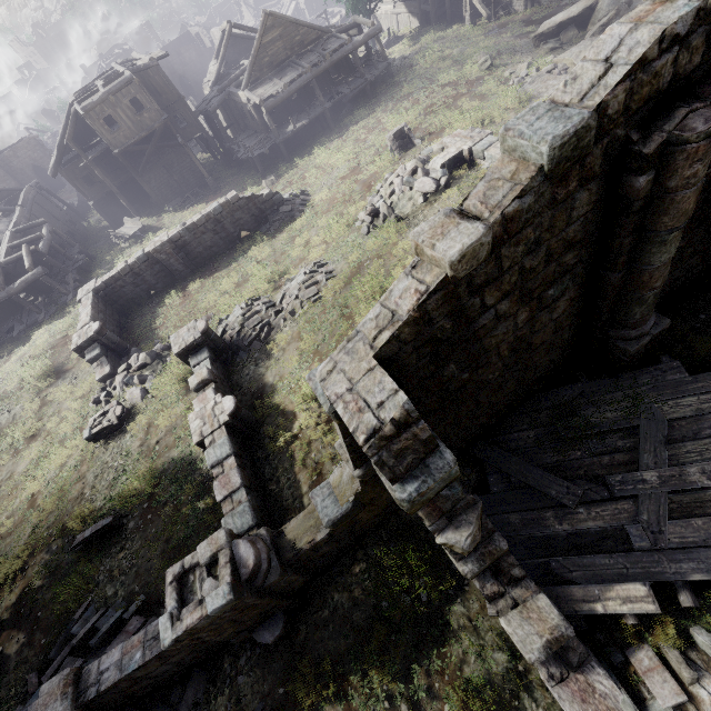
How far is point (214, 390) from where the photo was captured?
39.1ft

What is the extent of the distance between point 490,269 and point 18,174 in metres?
67.3

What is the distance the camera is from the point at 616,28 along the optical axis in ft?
12.8

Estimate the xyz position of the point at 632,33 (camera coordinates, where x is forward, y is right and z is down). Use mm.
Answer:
(3764, 2934, -3405)

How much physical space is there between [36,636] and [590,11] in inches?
1529

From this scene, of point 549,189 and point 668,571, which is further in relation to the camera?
point 668,571

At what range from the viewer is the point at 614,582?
552cm

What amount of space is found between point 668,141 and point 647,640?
6.83 meters

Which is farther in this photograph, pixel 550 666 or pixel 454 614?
pixel 454 614

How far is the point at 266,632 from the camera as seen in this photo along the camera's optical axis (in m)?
7.18

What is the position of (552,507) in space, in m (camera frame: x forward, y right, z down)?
(6.50, 3.61, 2.77)

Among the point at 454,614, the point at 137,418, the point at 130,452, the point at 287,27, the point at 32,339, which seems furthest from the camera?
the point at 287,27

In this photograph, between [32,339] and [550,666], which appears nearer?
[550,666]

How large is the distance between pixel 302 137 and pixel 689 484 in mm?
34152

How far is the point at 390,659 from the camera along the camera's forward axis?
6.65 m

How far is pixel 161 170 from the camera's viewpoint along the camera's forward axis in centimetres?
3150

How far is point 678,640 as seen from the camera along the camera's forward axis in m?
5.01

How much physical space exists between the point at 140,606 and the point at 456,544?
9.60 meters

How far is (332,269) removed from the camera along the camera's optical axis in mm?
15711

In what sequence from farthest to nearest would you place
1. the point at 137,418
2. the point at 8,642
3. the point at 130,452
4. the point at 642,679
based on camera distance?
1. the point at 137,418
2. the point at 130,452
3. the point at 8,642
4. the point at 642,679

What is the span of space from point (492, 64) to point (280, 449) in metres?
27.2

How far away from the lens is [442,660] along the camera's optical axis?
632cm

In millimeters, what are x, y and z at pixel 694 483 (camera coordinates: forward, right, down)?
(5672, 5415, 2047)
